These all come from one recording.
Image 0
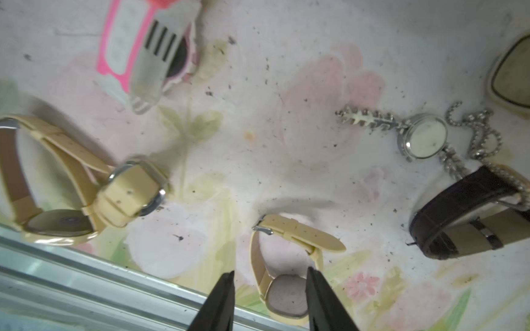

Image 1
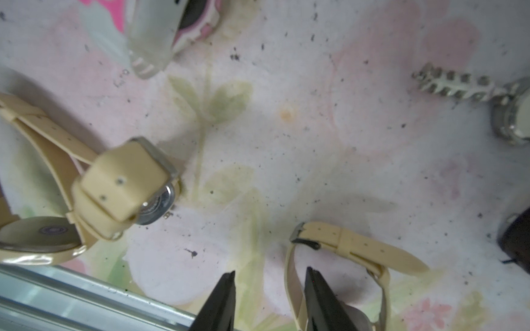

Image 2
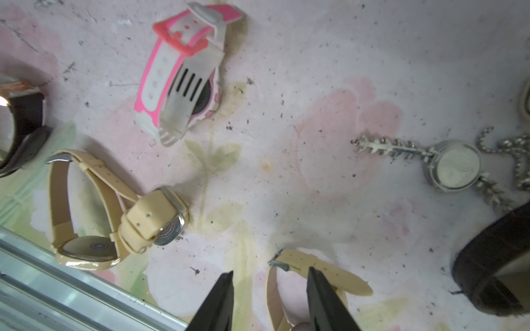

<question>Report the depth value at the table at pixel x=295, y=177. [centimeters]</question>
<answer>Roughly 12.9 centimetres</answer>
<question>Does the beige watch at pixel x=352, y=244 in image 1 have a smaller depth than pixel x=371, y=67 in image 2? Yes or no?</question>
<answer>Yes</answer>
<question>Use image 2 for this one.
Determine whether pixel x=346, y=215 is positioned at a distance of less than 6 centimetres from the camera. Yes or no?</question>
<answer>No</answer>
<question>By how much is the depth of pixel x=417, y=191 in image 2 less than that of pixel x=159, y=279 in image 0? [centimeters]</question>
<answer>5.1 centimetres</answer>
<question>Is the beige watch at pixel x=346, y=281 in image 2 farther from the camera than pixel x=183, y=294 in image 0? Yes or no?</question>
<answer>No</answer>
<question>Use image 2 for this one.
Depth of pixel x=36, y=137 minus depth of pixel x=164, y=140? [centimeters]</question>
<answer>Roughly 2.7 centimetres</answer>
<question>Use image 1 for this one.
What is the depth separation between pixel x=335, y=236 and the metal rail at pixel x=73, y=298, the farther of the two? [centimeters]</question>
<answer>Roughly 4.3 centimetres</answer>
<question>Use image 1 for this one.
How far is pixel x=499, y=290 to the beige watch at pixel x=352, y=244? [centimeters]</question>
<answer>Roughly 10.9 centimetres</answer>
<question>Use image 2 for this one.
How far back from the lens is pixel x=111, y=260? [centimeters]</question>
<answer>Roughly 13.2 centimetres</answer>
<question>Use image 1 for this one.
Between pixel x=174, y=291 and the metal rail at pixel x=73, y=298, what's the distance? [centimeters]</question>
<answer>Roughly 6.9 centimetres</answer>
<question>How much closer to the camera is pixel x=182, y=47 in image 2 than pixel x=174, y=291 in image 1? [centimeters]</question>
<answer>4.4 centimetres</answer>
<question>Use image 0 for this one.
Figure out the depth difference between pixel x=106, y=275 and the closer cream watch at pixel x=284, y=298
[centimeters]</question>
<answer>Roughly 2.3 centimetres</answer>
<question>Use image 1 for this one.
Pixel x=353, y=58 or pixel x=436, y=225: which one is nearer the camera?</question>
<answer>Pixel x=353, y=58</answer>
